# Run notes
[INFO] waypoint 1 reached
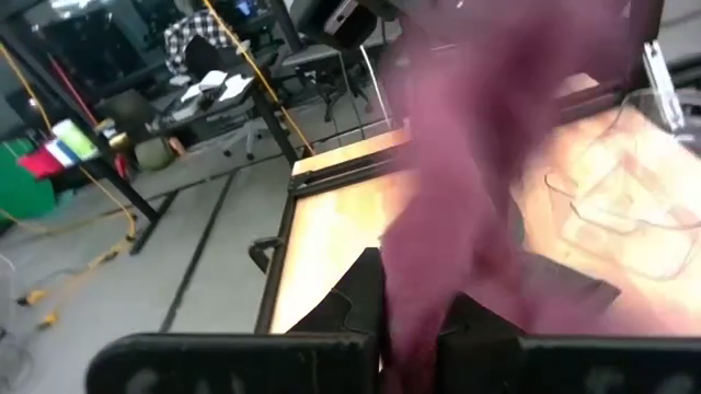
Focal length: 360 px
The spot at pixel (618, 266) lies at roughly 0.47 m from the camera.
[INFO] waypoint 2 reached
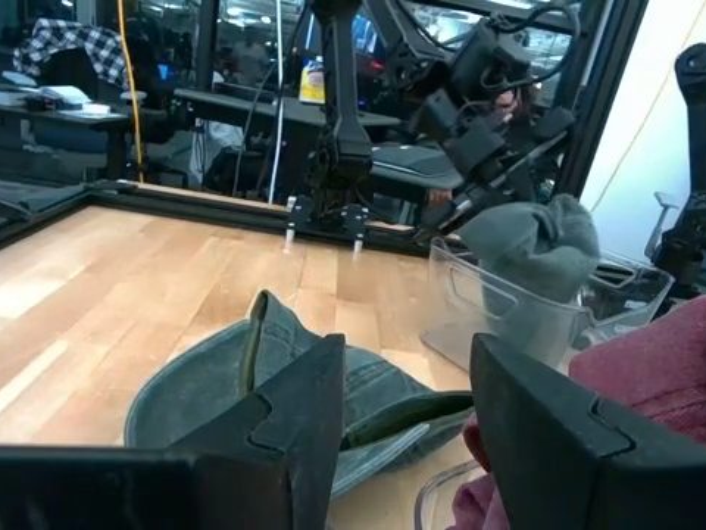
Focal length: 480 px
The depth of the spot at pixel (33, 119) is 2.04 m.
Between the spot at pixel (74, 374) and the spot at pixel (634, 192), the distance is 3.87 m.
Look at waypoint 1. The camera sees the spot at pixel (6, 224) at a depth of 4.83 m.
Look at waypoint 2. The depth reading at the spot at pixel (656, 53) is 3.21 m.
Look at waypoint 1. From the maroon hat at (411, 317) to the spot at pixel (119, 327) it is 2.98 m.
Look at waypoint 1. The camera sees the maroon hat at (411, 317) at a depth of 0.08 m.
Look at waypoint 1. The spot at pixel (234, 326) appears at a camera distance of 2.05 m.
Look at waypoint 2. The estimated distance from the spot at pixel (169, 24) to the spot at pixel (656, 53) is 3.35 m.
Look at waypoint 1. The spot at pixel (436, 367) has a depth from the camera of 0.06 m.
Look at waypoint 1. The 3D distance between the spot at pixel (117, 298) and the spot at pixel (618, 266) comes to 3.20 m.
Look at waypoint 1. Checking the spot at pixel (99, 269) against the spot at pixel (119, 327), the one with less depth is the spot at pixel (119, 327).
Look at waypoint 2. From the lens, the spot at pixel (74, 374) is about 0.37 m away.
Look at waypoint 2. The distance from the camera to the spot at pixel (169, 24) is 3.31 m.
